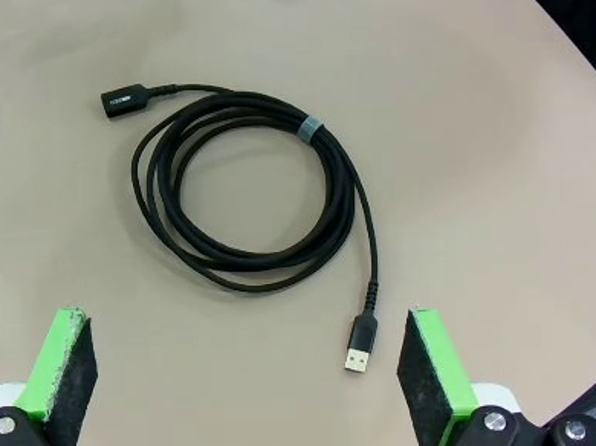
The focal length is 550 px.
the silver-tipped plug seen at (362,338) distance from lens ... 33 centimetres.
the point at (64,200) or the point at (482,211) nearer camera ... The point at (64,200).
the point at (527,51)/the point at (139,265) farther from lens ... The point at (527,51).
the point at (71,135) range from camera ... 36 centimetres.
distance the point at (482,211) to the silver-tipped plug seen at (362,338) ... 14 centimetres.
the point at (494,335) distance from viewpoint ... 35 centimetres.
